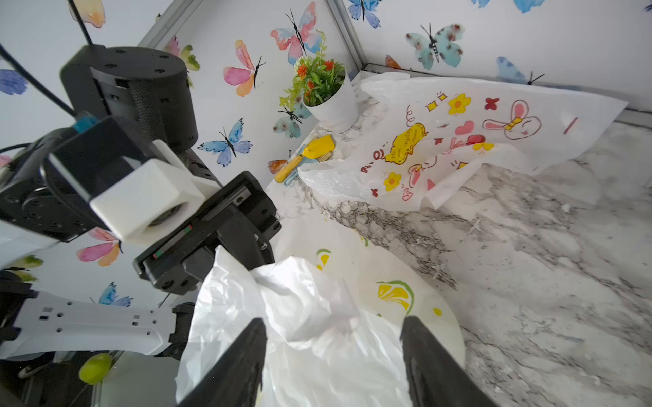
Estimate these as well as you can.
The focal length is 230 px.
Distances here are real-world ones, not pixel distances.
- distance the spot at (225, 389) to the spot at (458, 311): 37 cm.
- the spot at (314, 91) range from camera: 53 cm.
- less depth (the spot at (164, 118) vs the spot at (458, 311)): The spot at (164, 118).
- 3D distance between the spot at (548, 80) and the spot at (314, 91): 44 cm.
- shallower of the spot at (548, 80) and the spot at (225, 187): The spot at (225, 187).
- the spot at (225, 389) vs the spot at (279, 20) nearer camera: The spot at (225, 389).
